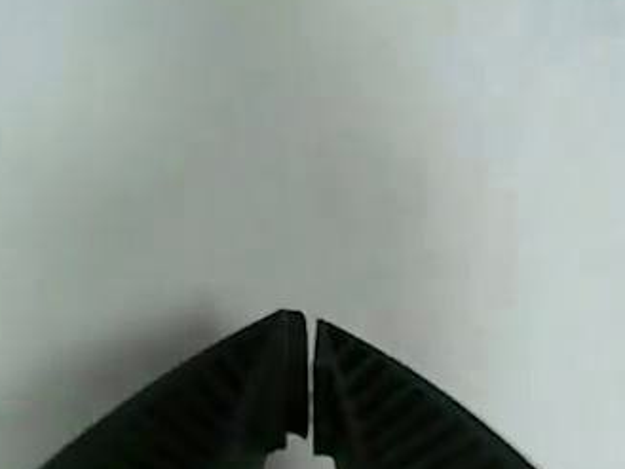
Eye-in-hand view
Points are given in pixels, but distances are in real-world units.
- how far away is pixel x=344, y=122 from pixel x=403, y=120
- about 1.0 cm
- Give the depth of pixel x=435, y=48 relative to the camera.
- about 14.6 cm
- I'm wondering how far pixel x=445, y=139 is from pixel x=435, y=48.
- about 1.6 cm
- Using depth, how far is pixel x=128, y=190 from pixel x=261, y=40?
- about 3.5 cm
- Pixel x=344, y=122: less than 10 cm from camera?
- no
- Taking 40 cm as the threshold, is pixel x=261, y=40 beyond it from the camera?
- no
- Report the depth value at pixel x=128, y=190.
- about 15.3 cm
